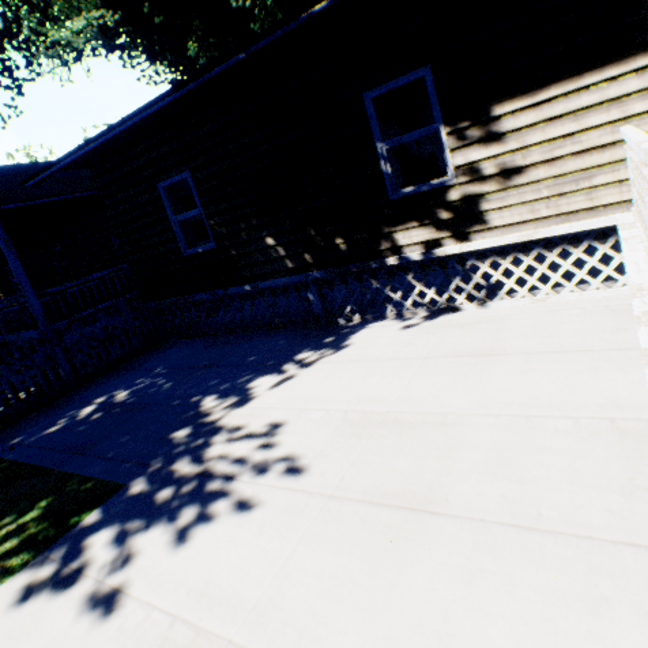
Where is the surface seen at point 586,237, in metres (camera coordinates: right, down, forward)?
(3.43, -1.14, 5.63)

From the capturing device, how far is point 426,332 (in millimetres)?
6437

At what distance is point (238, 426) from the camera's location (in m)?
5.42

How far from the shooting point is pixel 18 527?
4.77 metres

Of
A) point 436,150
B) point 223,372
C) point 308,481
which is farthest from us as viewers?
point 436,150

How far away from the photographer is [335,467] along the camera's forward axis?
407cm

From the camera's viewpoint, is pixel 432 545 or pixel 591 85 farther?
pixel 591 85

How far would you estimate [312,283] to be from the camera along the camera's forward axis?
26.4 ft

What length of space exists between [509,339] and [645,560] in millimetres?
3198

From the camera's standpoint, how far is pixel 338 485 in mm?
3827

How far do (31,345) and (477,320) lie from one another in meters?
8.38

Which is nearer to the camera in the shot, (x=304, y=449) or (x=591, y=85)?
(x=304, y=449)

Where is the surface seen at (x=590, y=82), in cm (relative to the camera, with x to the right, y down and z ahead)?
(309, -281, 486)

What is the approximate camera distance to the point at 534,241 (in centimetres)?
592

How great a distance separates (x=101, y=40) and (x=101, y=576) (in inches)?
1430

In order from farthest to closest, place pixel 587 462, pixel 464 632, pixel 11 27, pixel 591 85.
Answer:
pixel 11 27 → pixel 591 85 → pixel 587 462 → pixel 464 632

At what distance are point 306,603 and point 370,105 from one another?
6018mm

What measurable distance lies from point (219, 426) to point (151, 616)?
2.54 metres

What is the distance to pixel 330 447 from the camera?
441 cm

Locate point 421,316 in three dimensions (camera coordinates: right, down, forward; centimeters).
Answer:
(160, -14, 717)

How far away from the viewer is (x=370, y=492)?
11.9 feet

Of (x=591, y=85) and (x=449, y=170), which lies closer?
(x=591, y=85)

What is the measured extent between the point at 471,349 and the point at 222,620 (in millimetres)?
3904
